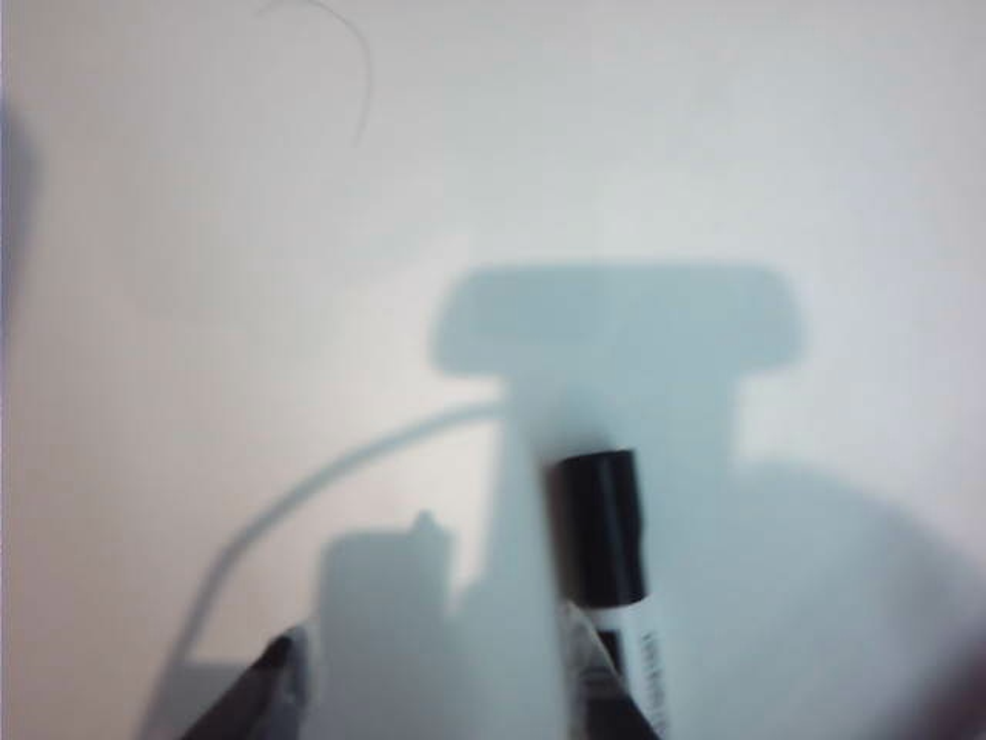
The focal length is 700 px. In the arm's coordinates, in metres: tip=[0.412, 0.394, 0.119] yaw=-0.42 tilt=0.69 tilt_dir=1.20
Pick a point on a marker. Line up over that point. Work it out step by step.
Marker: pixel (601, 478)
Going straight down, the gripper lands at: (476, 570)
Error right in the picture: about 0.028 m
Error up in the picture: about 0.021 m
Picture right, in the arm's axes = (cos(yaw), sin(yaw)) = (cos(-0.42), sin(-0.42)) = (0.913, -0.408)
Picture up, in the arm's axes = (-sin(yaw), cos(yaw)) = (0.408, 0.913)
Move = error right * picture right + error up * picture up = 0.028 * (0.913, -0.408) + 0.021 * (0.408, 0.913) = (0.034, 0.008) m
Target = tip + move = (0.412, 0.394) + (0.034, 0.008) = (0.446, 0.402) m
Length of the move = sqrt(0.034^2 + 0.008^2) = 0.035 m
Lined up to begin with (within 0.02 m)? 0.035 >= 0.02, so no
